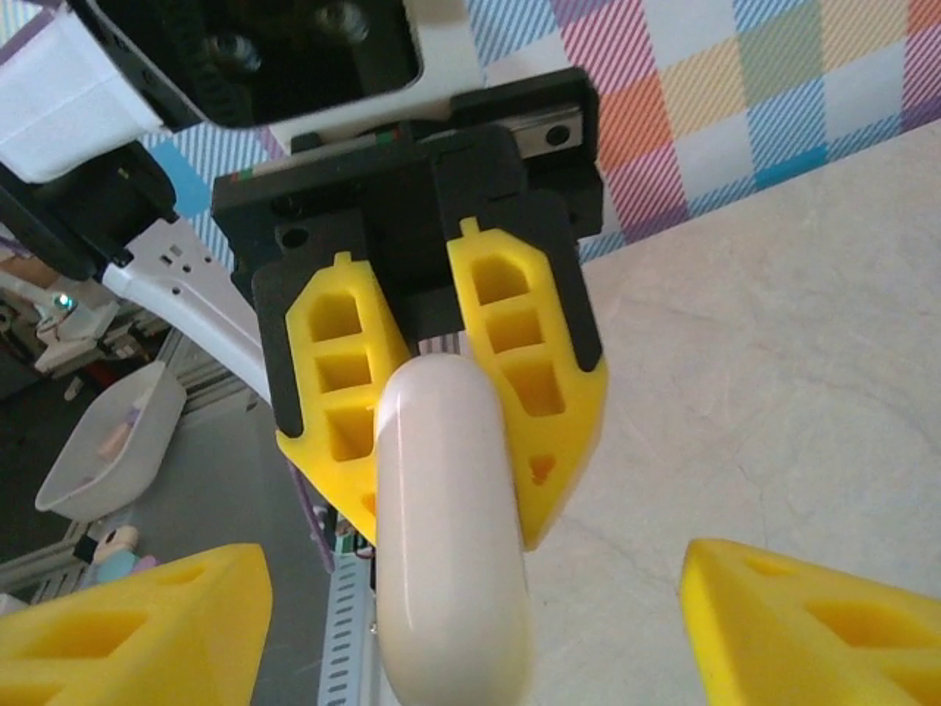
Aim at the case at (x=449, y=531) image vertical direction: up
side shift to align with the case: left by 0.3 centimeters
the case z-depth: 8.0 centimeters
